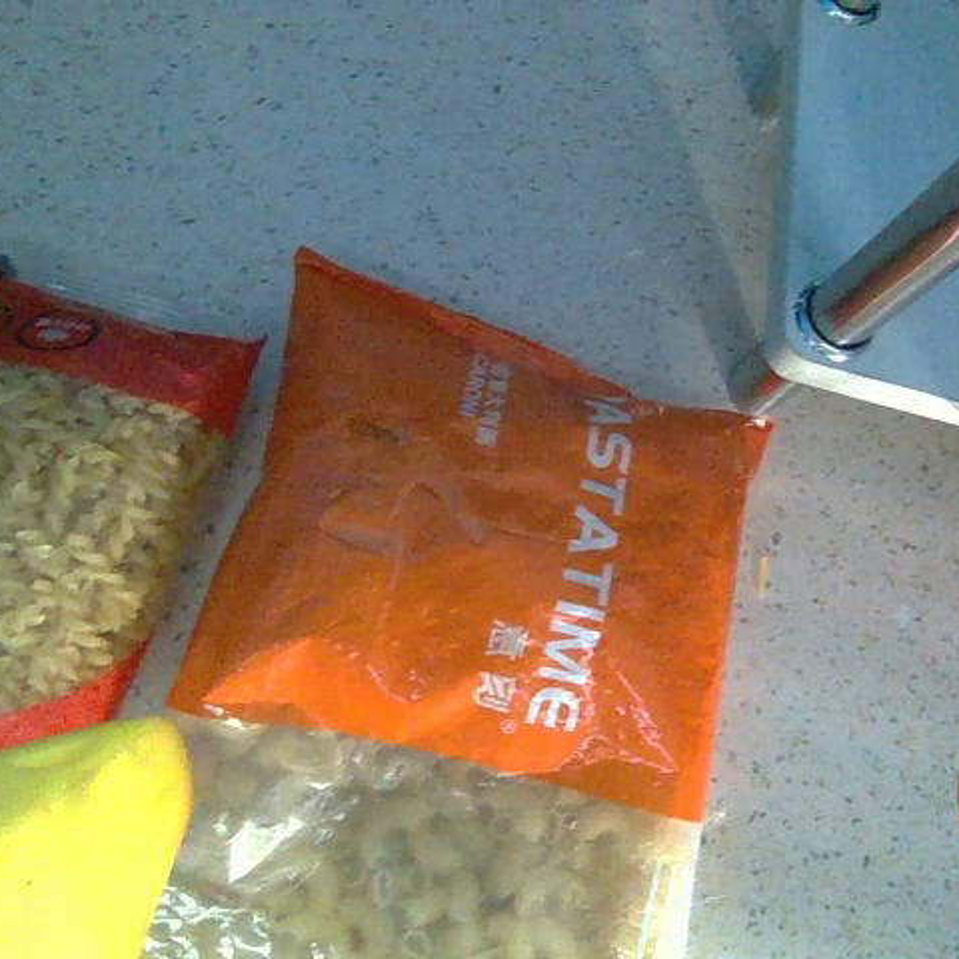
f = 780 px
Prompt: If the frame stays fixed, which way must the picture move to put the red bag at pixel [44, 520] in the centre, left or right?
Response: right

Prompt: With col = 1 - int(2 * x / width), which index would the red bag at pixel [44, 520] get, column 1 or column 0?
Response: column 1

